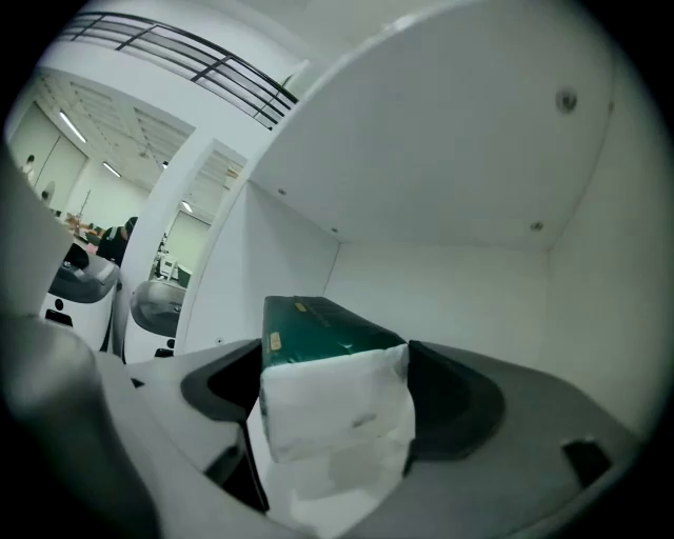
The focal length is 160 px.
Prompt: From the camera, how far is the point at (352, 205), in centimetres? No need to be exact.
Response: approximately 22 centimetres

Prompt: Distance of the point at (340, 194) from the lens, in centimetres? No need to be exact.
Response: approximately 20 centimetres

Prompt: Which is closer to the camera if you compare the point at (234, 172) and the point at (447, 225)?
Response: the point at (447, 225)

